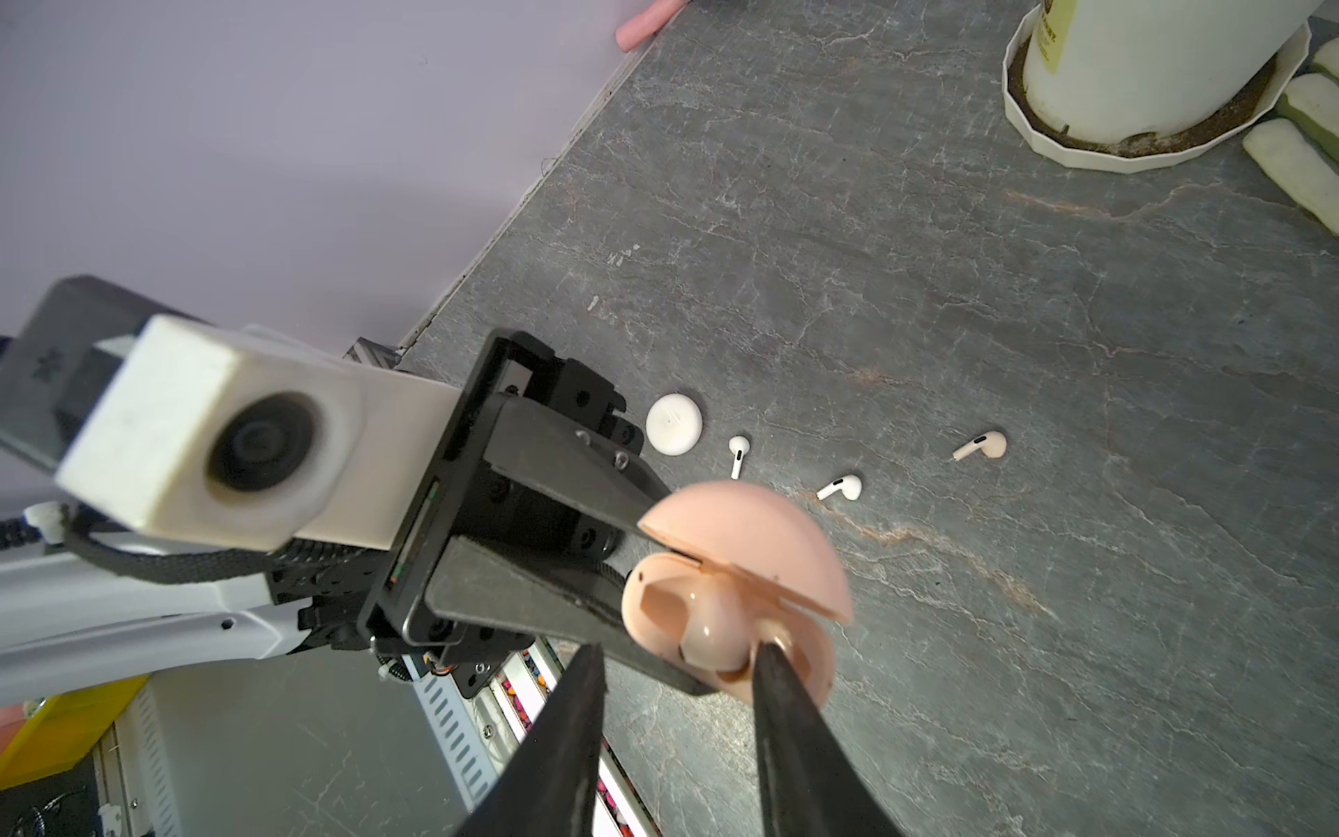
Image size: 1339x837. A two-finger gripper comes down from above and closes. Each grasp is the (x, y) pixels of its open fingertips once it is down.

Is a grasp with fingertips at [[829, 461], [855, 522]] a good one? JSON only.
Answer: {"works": true}

